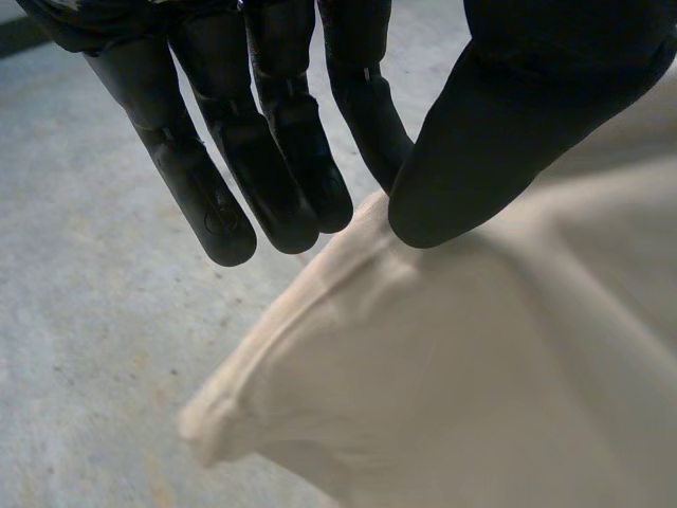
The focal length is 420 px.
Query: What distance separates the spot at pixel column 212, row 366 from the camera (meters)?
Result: 0.644 m
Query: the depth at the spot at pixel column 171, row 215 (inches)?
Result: 31.4 in
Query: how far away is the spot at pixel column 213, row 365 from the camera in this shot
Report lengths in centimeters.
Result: 64.4 cm
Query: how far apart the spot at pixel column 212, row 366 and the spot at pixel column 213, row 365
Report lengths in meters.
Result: 0.002 m
